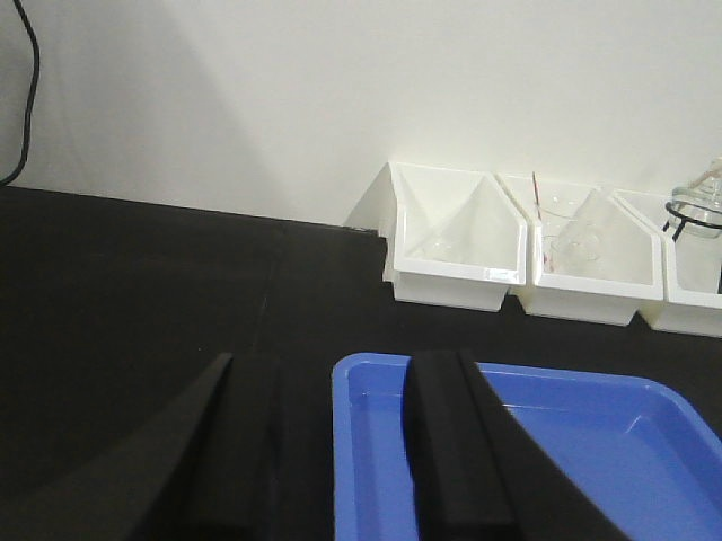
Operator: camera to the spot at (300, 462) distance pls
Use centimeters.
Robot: 44.2
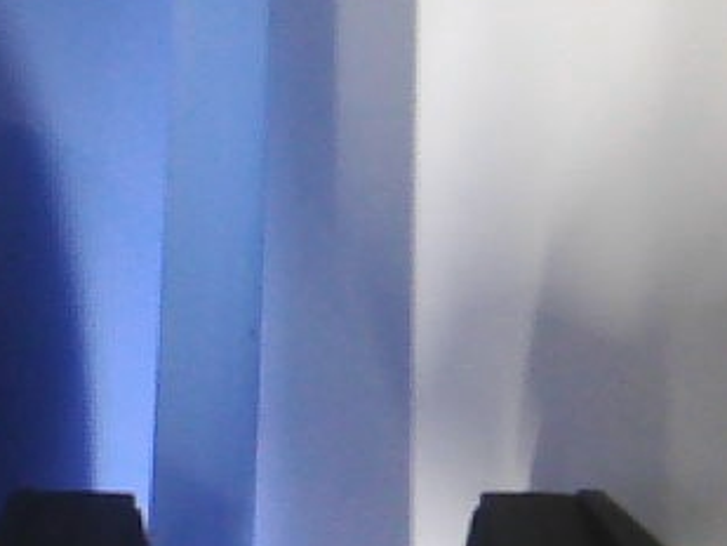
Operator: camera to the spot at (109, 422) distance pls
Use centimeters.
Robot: 17.3
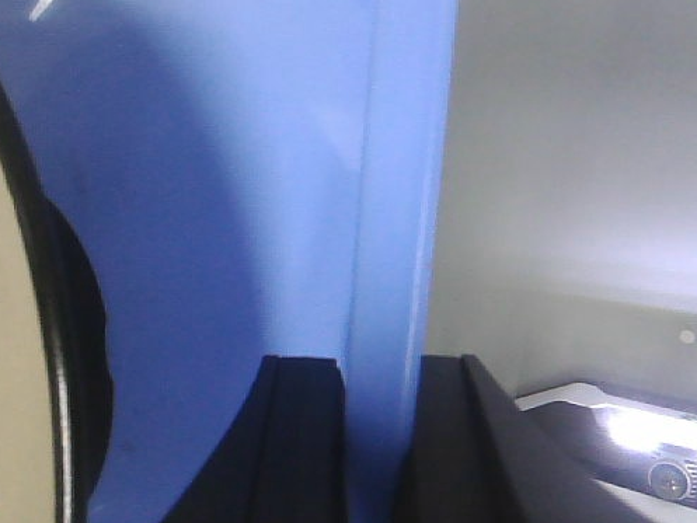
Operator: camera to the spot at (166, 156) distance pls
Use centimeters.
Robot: 20.2
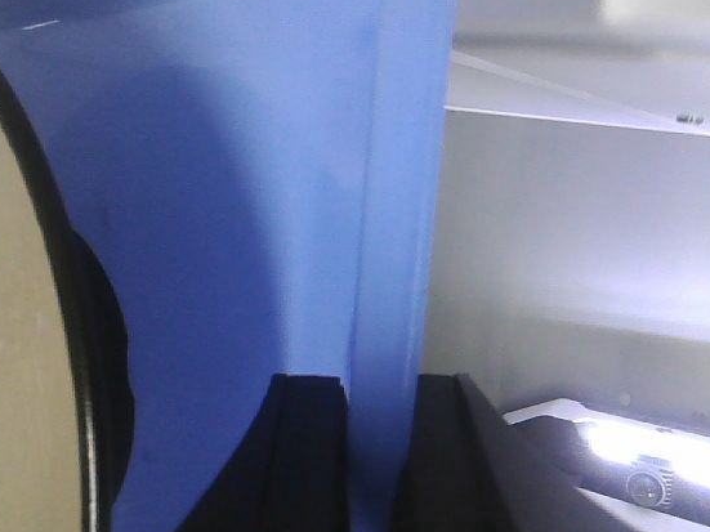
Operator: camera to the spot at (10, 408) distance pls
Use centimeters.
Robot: 17.0
